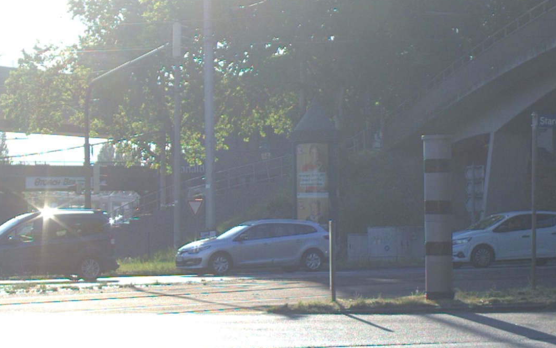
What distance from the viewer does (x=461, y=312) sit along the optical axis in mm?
25447

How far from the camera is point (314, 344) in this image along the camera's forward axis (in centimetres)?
2028

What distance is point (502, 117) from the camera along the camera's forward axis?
65940 millimetres

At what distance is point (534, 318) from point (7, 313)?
7620mm

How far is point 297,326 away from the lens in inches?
910

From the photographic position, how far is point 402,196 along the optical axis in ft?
227

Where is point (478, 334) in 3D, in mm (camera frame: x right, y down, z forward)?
(2422, 1919, 21741)

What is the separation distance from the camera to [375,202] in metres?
69.4

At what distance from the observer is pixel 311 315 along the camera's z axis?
25.3 m

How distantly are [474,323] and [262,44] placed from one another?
51.8 meters

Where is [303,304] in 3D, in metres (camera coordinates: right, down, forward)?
(0.40, 2.00, 27.76)

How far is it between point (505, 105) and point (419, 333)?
44455 mm

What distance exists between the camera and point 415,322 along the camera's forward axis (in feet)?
78.3

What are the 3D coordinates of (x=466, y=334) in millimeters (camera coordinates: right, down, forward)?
(2281, 1920, 21761)

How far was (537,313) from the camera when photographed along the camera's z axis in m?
25.7

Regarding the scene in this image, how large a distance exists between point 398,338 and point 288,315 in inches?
176
